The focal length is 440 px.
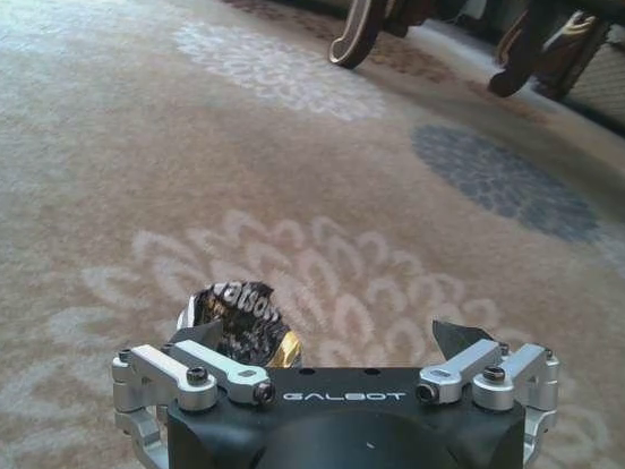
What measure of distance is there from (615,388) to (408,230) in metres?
0.25

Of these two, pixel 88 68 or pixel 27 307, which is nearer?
pixel 27 307

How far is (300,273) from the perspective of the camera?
0.40m

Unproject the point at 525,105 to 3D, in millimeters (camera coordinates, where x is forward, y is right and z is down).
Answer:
(1466, 708, -428)

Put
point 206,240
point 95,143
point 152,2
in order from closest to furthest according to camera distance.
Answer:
point 206,240 < point 95,143 < point 152,2

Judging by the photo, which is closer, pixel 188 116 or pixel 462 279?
pixel 462 279

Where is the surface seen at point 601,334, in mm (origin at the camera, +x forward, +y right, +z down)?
(487, 317, 110)

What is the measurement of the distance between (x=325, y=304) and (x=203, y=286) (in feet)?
0.34

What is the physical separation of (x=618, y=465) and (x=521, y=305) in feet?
0.56

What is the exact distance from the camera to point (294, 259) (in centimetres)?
41.2

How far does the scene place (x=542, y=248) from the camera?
2.017 feet

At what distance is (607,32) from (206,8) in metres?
1.39

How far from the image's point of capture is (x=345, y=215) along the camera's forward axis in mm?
508

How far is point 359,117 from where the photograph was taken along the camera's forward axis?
79.9 centimetres

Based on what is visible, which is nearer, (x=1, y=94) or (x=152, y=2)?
(x=1, y=94)

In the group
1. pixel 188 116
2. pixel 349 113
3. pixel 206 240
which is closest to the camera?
pixel 206 240

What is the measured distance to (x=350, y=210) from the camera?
520 millimetres

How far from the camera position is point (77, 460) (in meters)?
0.22

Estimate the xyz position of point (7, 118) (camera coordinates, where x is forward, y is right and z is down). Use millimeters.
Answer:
(433, -305, -116)

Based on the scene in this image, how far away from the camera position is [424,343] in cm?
38.1

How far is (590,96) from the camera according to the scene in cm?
162.1

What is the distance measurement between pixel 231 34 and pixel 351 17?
0.904 ft

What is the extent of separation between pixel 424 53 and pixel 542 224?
1107 millimetres
